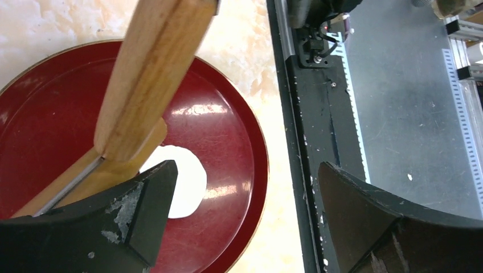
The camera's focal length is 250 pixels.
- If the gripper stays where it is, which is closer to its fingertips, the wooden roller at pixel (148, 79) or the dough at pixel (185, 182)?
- the wooden roller
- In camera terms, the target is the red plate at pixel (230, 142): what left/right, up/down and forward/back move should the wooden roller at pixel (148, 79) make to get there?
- right 16 mm, down 29 mm and forward 249 mm
